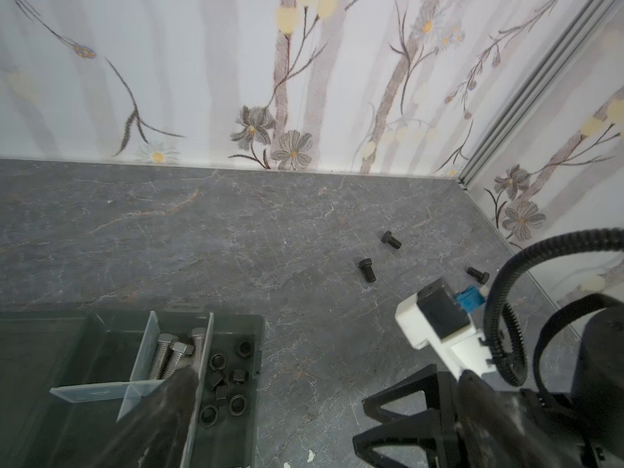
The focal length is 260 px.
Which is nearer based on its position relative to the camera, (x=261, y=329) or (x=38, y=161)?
(x=261, y=329)

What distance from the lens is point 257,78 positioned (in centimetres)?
50.5

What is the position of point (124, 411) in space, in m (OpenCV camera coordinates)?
(-0.179, 0.159, 0.263)

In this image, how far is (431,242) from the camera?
0.597m

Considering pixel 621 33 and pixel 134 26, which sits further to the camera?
pixel 621 33

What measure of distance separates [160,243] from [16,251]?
0.559ft

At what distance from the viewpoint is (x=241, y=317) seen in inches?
13.84

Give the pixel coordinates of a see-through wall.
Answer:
[206,347]

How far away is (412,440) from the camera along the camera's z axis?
0.602 feet

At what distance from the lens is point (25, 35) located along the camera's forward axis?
0.390m

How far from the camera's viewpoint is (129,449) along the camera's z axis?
67mm

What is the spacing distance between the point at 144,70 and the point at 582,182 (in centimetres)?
93.9

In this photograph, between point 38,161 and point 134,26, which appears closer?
point 134,26

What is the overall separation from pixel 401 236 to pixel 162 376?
0.488m

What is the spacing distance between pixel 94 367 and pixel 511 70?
97.6cm

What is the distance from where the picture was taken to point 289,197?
1.881 ft

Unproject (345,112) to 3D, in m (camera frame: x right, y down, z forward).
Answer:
(0.081, -0.264, 0.600)

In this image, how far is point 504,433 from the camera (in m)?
0.066
